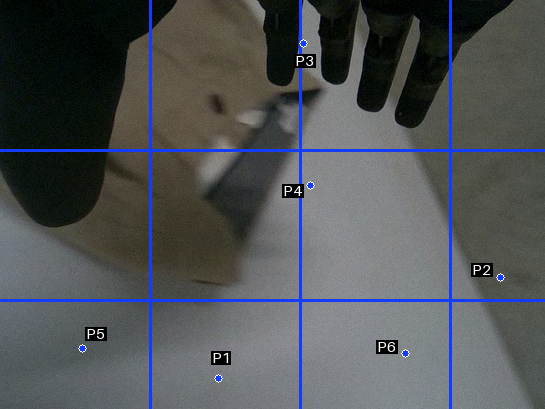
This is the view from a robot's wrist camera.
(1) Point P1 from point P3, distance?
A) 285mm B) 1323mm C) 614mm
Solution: C
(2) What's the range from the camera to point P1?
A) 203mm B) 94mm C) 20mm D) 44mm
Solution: A
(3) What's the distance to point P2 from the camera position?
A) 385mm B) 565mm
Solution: B
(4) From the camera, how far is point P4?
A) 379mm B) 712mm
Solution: A
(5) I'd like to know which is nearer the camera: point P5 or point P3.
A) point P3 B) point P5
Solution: B
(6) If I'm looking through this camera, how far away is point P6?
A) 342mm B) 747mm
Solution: A
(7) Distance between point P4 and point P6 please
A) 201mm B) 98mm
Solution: A
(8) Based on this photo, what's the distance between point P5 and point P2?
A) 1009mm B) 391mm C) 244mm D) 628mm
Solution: D
